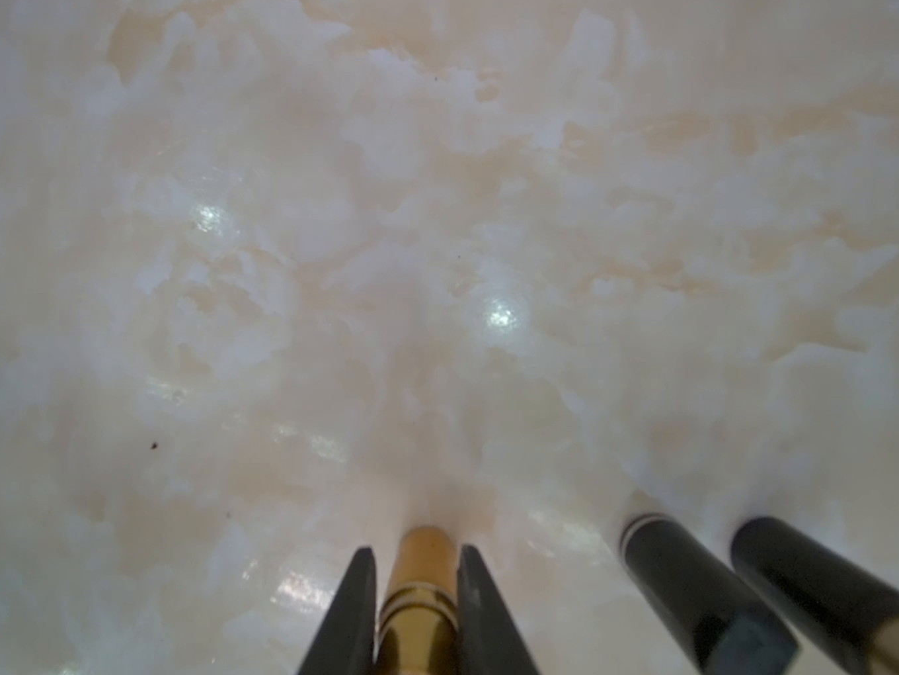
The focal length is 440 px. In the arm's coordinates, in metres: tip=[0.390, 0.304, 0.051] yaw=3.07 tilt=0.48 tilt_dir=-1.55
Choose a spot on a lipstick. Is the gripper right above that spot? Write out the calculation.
Lipstick: pixel (417, 617)
Where the gripper would land: (417, 578)
Error right in the image ~ 0.000 m
Error up in the image ~ -0.002 m
Image right, in the arm's axes = (cos(yaw), sin(yaw)) = (cos(3.07), sin(3.07)) = (-0.997, 0.072)
Image up, in the arm's axes = (-sin(yaw), cos(yaw)) = (-0.072, -0.997)
Move = error right * image right + error up * image up = 0.000 * (-0.997, 0.072) + (-0.002) * (-0.072, -0.997) = (0.000, 0.002) m
Goal = tip + move = (0.390, 0.304) + (0.000, 0.002) = (0.390, 0.306) m
Length of the move = sqrt(0.000**2 + 0.002**2) = 0.002 m
Lined up (within 0.02 m)? 0.002 < 0.02, so yes
